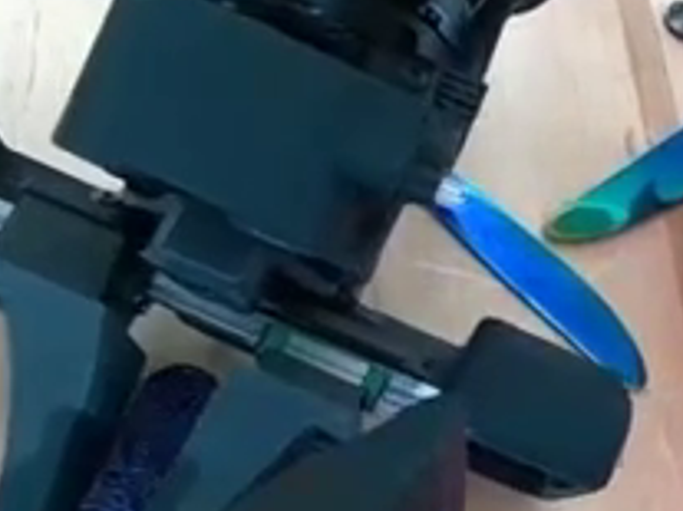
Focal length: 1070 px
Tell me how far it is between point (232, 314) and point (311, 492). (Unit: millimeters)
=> 155 mm
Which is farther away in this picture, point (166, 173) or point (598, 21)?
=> Point (598, 21)
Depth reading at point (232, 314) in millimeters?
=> 238 mm
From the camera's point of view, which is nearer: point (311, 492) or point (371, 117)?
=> Point (311, 492)
